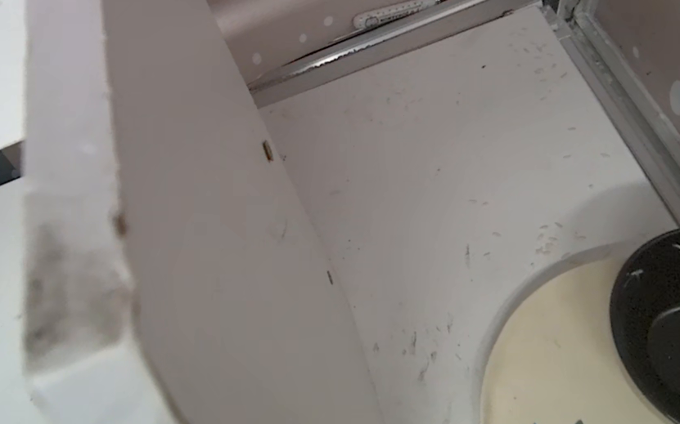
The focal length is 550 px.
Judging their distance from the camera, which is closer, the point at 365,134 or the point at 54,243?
the point at 54,243

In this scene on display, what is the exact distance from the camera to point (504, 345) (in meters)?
0.392

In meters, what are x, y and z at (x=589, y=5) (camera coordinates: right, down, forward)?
(0.232, -0.184, 0.547)

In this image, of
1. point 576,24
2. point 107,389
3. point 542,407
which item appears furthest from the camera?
point 576,24

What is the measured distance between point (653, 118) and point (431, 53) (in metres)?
0.191

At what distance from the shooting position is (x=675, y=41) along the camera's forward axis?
459 millimetres

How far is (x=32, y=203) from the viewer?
58mm

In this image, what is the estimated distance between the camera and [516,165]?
0.455 metres

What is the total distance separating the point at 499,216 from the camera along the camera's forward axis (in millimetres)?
439

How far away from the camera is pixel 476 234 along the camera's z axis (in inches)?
17.12

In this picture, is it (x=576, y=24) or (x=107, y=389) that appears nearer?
(x=107, y=389)

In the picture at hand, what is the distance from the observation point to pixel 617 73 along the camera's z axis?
0.525m

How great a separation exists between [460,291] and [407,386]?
0.075 metres

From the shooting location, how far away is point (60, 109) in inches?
2.50

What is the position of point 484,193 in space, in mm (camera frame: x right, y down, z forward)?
(110, -15, 449)

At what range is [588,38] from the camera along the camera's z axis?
547 millimetres

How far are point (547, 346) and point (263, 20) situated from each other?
364 millimetres

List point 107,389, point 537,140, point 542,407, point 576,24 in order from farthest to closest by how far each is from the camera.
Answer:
point 576,24 → point 537,140 → point 542,407 → point 107,389

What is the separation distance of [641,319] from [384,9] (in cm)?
35.6

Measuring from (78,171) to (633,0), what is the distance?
53.6 cm

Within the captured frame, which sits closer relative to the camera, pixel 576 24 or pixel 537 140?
pixel 537 140

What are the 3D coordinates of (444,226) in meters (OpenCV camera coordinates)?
(0.078, 0.010, 0.441)

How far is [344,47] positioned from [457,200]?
20.7 centimetres
